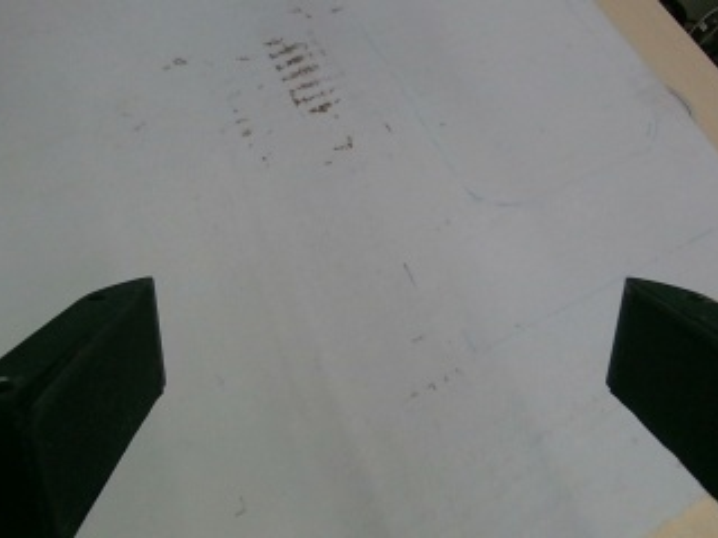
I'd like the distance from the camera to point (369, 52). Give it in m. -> 0.357 m.
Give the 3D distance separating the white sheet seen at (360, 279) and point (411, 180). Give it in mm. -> 79 mm.
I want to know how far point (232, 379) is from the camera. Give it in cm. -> 26.0 cm.
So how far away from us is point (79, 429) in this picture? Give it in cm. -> 6.6 cm.
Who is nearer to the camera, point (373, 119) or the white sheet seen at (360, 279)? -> The white sheet seen at (360, 279).
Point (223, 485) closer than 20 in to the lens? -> Yes.
